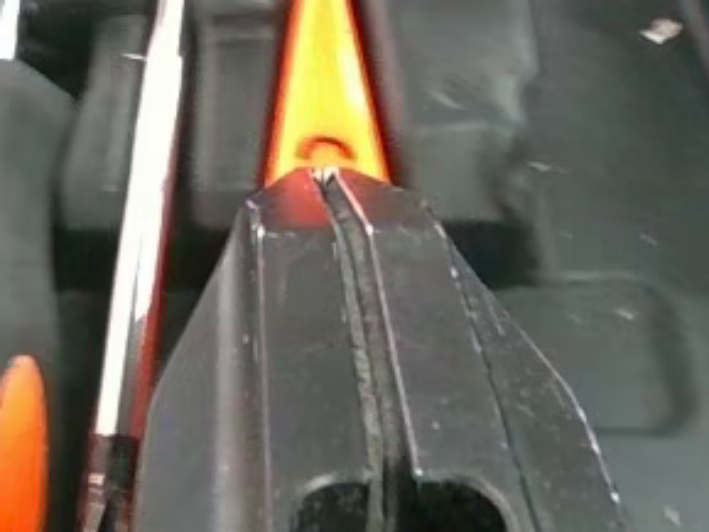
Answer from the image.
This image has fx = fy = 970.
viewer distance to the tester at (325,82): 0.116 metres.
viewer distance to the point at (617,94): 0.139 metres.
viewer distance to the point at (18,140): 0.111 metres.
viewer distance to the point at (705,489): 0.113 metres.
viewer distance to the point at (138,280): 0.105 metres.
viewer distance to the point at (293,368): 0.080 metres.
